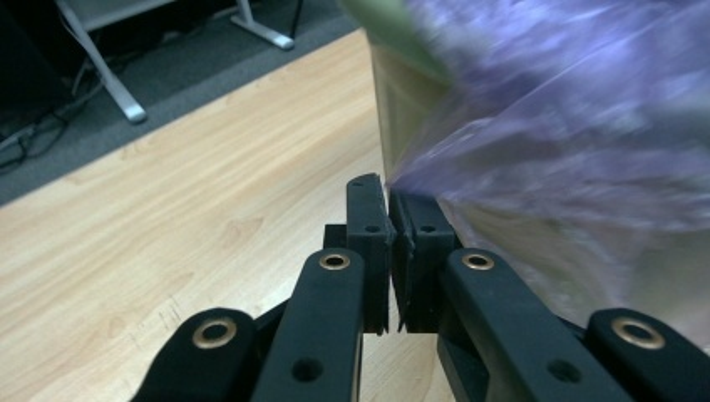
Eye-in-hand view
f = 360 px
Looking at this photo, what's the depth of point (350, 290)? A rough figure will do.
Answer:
The camera is 6cm from point (350, 290).
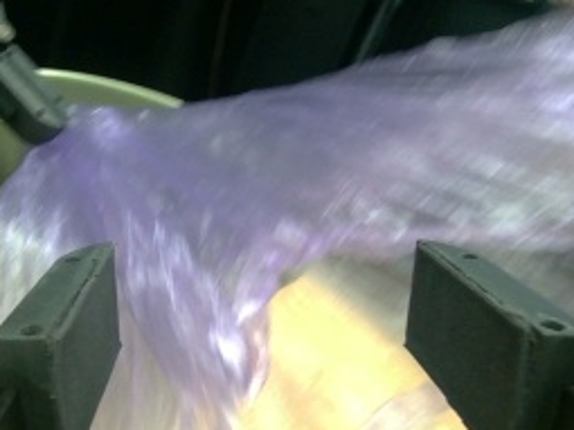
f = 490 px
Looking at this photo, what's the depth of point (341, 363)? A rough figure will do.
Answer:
The camera is 49cm from point (341, 363).
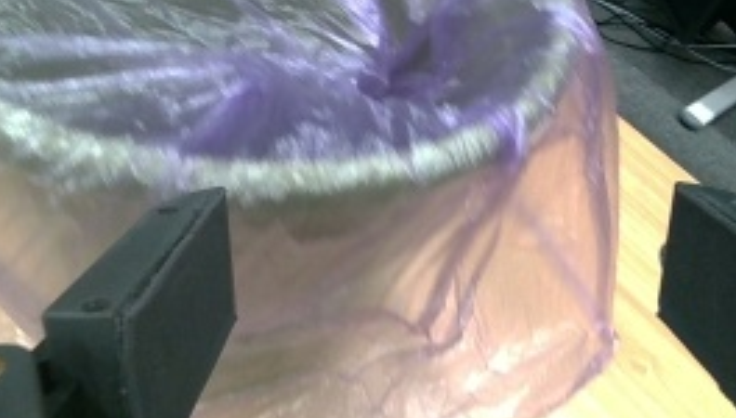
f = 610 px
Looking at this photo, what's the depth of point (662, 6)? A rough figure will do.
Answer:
The camera is 187cm from point (662, 6).
